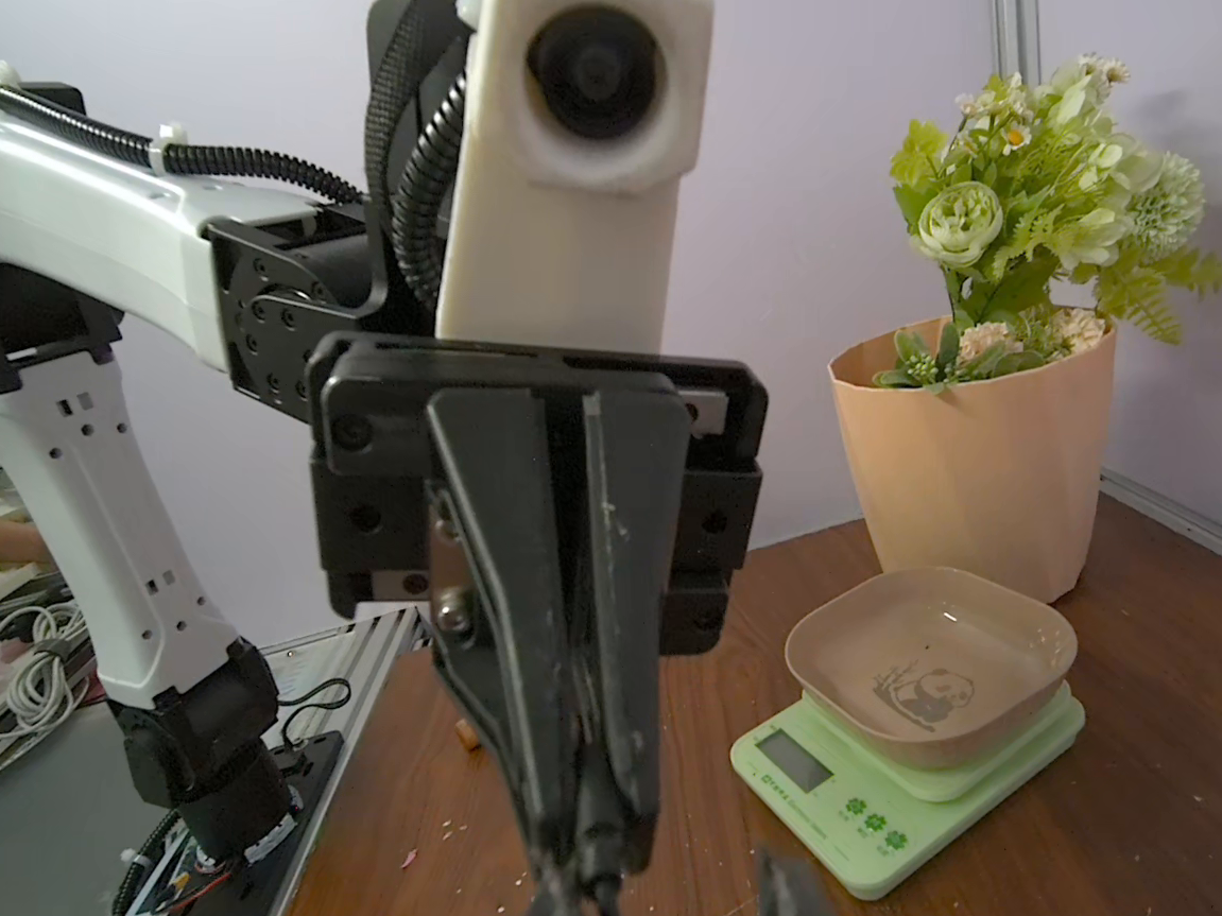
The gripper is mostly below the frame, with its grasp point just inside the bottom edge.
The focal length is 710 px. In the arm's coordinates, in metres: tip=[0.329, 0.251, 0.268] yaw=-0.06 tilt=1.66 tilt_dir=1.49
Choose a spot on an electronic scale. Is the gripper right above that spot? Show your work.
Electronic scale: at (876, 835)
Where the gripper would land: below the picture
Offset right in the picture ≈ 0.069 m
Offset up in the picture ≈ 0.217 m
Picture right, in the arm's axes = (cos(yaw), sin(yaw)) = (cos(-0.06), sin(-0.06)) = (0.998, -0.060)
Picture up, in the arm's axes = (-sin(yaw), cos(yaw)) = (0.060, 0.998)
Move = offset right × picture right + offset up × picture up = 0.069 × (0.998, -0.060) + 0.217 × (0.060, 0.998) = (0.082, 0.212) m
Target = tip + move = (0.329, 0.251) + (0.082, 0.212) = (0.411, 0.463) m
Length of the move = √(0.082² + 0.212²) = 0.227 m
Lined up (within 0.02 m)? 0.227 ≥ 0.02, so no
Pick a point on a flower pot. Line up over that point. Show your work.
Flower pot: at (975, 479)
Where the gripper would land: below the picture
Offset right in the picture ≈ 0.192 m
Offset up in the picture ≈ 0.380 m
Picture right, in the arm's axes = (cos(yaw), sin(yaw)) = (cos(-0.06), sin(-0.06)) = (0.998, -0.060)
Picture up, in the arm's axes = (-sin(yaw), cos(yaw)) = (0.060, 0.998)
Move = offset right × picture right + offset up × picture up = 0.192 × (0.998, -0.060) + 0.380 × (0.060, 0.998) = (0.214, 0.368) m
Target = tip + move = (0.329, 0.251) + (0.214, 0.368) = (0.543, 0.619) m
Length of the move = √(0.214² + 0.368²) = 0.426 m
Lined up before the move (within 0.02 m)? 0.426 ≥ 0.02, so no
